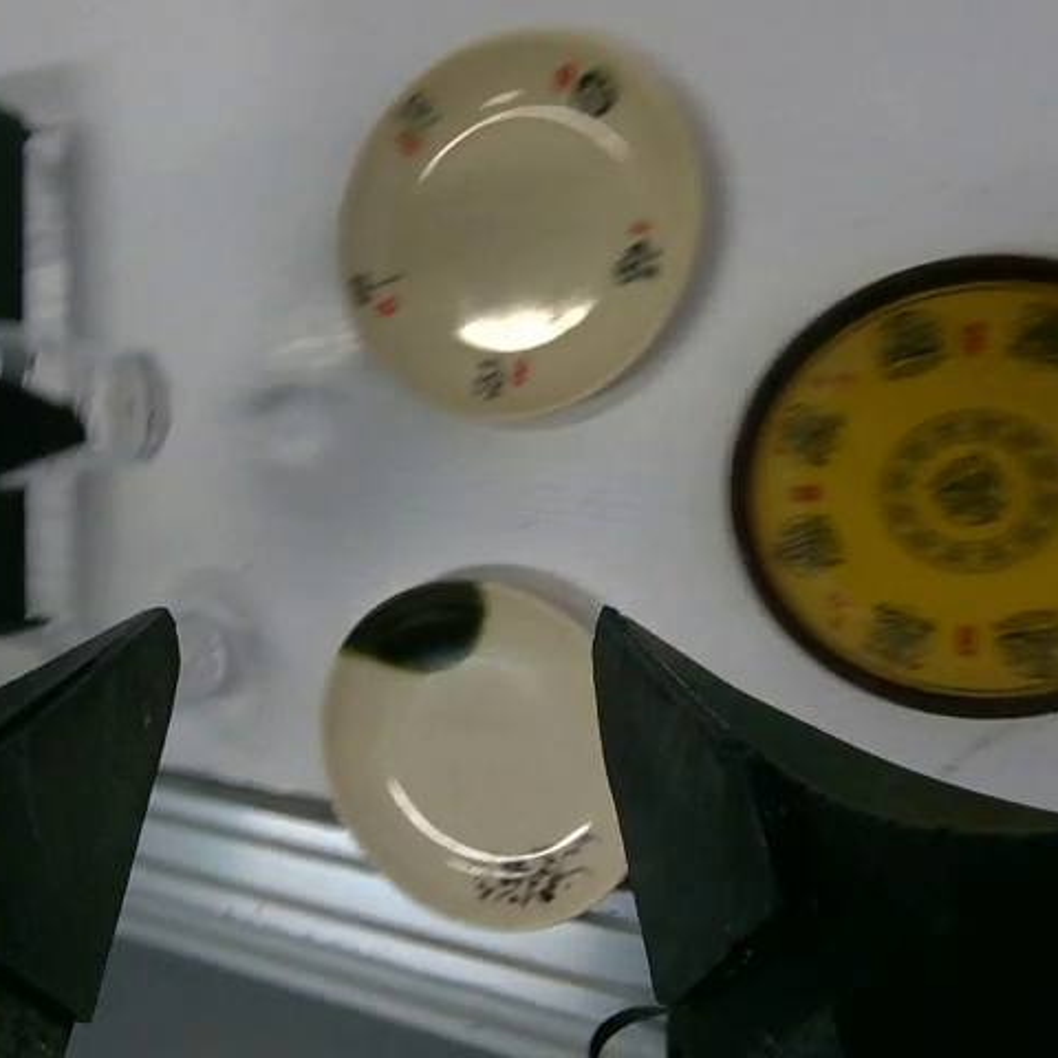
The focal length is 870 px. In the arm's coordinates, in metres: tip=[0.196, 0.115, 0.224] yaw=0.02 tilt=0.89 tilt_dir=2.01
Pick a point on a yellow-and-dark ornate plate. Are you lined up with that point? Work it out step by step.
Yellow-and-dark ornate plate: pixel (915, 463)
Going straight down, the gripper lands at: (653, 530)
Error right in the image ≈ 0.090 m
Error up in the image ≈ 0.027 m
Image right, in the arm's axes = (cos(yaw), sin(yaw)) = (cos(0.02), sin(0.02)) = (1.000, 0.020)
Image up, in the arm's axes = (-sin(yaw), cos(yaw)) = (-0.020, 1.000)
Move = error right × image right + error up × image up = 0.090 × (1.000, 0.020) + 0.027 × (-0.020, 1.000) = (0.089, 0.029) m
Goal = tip + move = (0.196, 0.115) + (0.089, 0.029) = (0.285, 0.144) m
Distance to move = √(0.089² + 0.029²) = 0.094 m
Lined up (within 0.02 m)? 0.094 ≥ 0.02, so no
